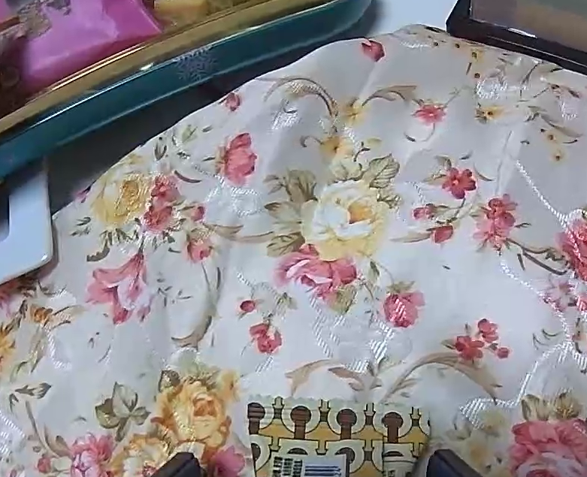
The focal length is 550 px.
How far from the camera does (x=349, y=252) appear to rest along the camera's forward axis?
0.193 metres

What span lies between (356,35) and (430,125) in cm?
7.1

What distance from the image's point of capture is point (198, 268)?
0.197 meters

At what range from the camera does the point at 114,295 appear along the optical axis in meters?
0.205

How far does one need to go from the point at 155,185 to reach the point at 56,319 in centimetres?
6.5

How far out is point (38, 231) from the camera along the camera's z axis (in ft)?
0.693

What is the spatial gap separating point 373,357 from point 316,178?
0.229 ft

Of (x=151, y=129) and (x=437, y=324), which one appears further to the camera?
(x=151, y=129)

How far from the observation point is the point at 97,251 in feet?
0.679

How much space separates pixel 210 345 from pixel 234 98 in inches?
3.61

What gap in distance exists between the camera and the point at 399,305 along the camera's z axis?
0.180m

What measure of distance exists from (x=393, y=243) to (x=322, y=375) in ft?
0.169

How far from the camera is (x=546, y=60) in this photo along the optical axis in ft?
0.725

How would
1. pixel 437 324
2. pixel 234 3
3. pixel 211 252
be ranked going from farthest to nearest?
pixel 234 3 → pixel 211 252 → pixel 437 324

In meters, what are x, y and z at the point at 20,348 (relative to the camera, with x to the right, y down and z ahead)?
(-0.110, 0.040, 0.204)

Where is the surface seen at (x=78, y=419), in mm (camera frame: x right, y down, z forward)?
(-80, 64, 188)

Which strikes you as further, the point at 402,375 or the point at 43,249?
the point at 43,249

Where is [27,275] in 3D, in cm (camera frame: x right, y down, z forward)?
(-11.2, 1.2, 21.8)

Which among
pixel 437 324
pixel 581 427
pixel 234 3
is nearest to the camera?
pixel 581 427

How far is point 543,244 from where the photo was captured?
17.8cm

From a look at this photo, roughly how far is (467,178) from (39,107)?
16.4 cm

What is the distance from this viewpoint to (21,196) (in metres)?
0.222

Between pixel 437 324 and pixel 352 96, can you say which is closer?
pixel 437 324
